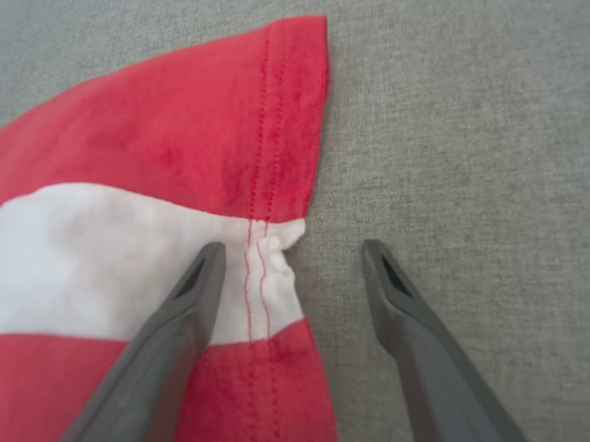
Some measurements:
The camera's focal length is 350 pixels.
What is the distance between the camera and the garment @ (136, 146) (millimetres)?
113 millimetres
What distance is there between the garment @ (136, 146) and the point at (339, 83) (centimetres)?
6.9 centimetres
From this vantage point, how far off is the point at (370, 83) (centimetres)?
11.2 centimetres
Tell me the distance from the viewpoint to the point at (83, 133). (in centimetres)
10.9 centimetres
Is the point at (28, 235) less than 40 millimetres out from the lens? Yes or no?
no
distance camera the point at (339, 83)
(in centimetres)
11.6 centimetres
